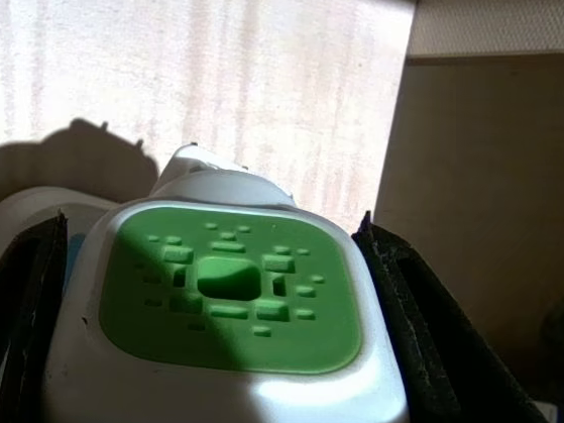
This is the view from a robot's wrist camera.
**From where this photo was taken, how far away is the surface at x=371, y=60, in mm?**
263

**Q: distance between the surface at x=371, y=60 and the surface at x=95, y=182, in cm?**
11.8

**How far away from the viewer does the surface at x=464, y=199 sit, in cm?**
136.7

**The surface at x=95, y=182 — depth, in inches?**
8.1

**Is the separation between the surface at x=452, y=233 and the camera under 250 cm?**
yes

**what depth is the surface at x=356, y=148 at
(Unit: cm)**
26.6

